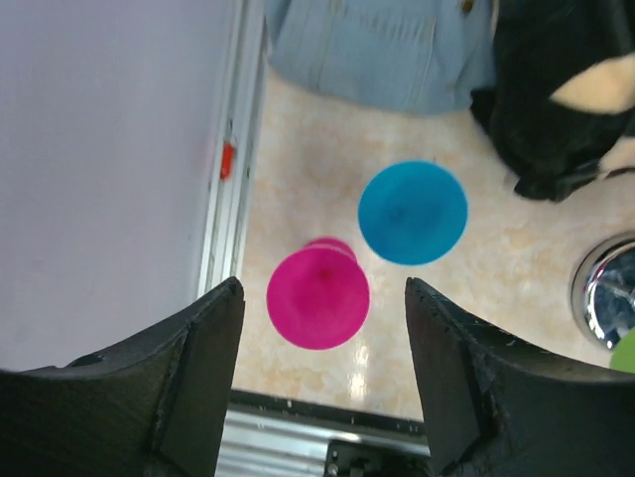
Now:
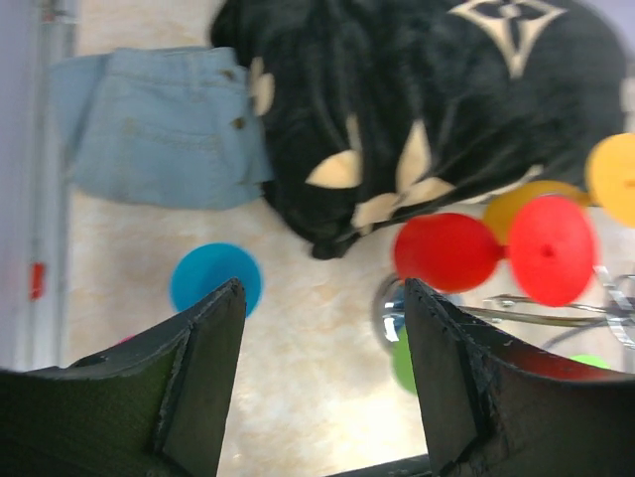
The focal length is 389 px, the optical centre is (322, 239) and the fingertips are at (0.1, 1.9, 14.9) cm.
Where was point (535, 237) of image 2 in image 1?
out of view
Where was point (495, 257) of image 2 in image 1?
out of view
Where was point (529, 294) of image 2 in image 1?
out of view
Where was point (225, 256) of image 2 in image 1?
[421, 174]
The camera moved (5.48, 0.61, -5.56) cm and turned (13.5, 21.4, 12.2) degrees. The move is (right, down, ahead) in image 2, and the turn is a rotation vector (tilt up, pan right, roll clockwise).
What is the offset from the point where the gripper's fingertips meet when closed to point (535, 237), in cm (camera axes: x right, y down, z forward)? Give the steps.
In image 1: out of view, so can't triangulate
Estimated depth ≈ 25.4 cm
Right of the camera = (x - centre x) × depth / focal length = (535 - 322) × 25.4 / 389 = 13.9 cm
Down from the camera = (y - centre y) × depth / focal length = (237 - 239) × 25.4 / 389 = -0.1 cm
From the fingertips = (right, down, depth) - fingertips = (13.9, -0.1, 25.4) - (0.1, 1.9, 14.9) = (13.8, -2.0, 10.5) cm
Would closing now pinch that exact spot? no
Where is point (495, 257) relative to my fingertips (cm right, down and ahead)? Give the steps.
In image 1: out of view, so can't triangulate
Estimated depth ≈ 31.2 cm
Right of the camera = (x - centre x) × depth / focal length = (495 - 322) × 31.2 / 389 = 13.9 cm
Down from the camera = (y - centre y) × depth / focal length = (257 - 239) × 31.2 / 389 = 1.4 cm
From the fingertips = (right, down, depth) - fingertips = (13.9, 1.4, 31.2) - (0.1, 1.9, 14.9) = (13.8, -0.5, 16.3) cm
Would closing now pinch that exact spot? no
